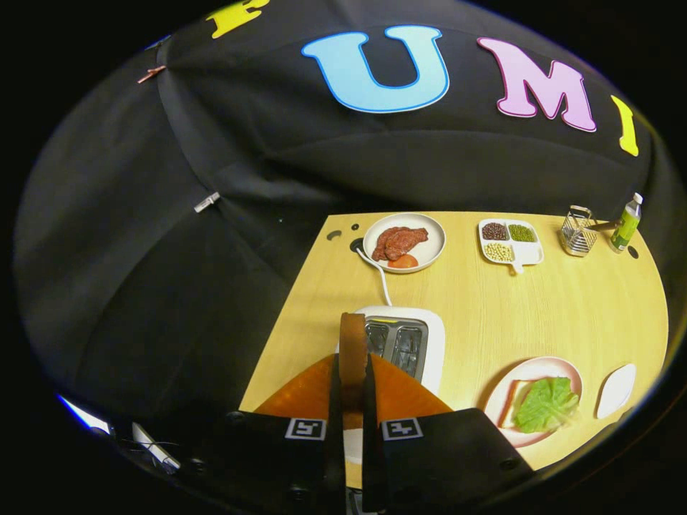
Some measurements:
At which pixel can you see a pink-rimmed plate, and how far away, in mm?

(x=537, y=367), 243 mm

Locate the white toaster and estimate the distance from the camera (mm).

(x=431, y=342), 222 mm

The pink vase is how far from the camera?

I don't see the pink vase anywhere in the frame.

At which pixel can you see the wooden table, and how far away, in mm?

(x=537, y=315), 326 mm

